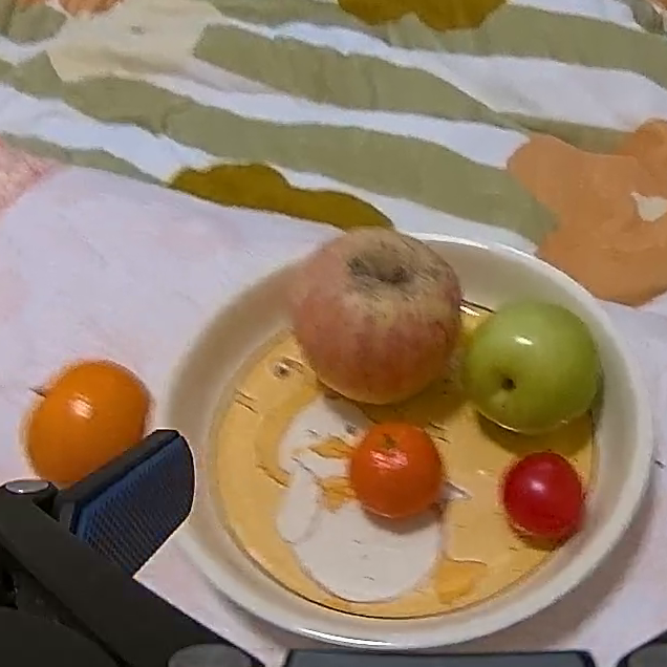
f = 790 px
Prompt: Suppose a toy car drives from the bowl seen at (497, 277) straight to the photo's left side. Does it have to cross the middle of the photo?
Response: yes

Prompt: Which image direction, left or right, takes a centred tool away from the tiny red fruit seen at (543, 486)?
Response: left

